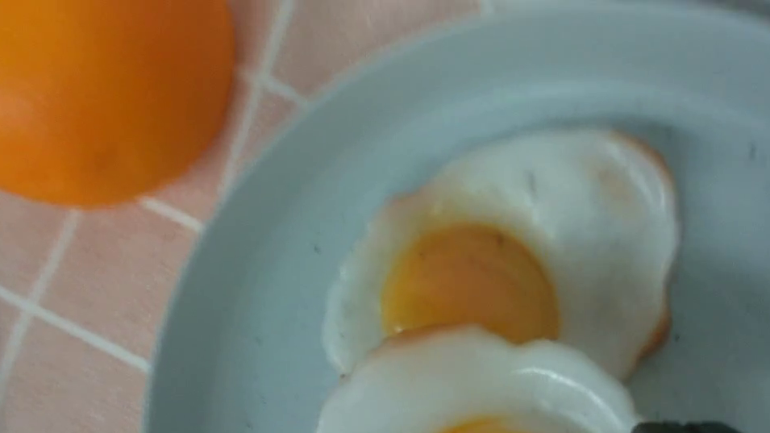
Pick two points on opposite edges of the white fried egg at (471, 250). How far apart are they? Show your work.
Physical span ~ 7.2 cm
Endpoints: (353, 249), (675, 254)
Span in the image = sqrt((675 - 353)**2 + (254 - 249)**2) = 322 px
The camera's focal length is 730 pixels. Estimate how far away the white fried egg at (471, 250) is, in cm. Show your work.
Distance from the camera = focal length * physical span / span in the image = 730 * 7.2 / 322 = 16.3 cm
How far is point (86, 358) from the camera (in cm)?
20.6
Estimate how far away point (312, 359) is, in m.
0.183
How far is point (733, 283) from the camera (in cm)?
15.3
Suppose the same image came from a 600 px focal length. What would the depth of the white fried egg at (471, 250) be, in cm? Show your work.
Distance from the camera = focal length * physical span / span in the image = 600 * 7.2 / 322 = 13.4 cm
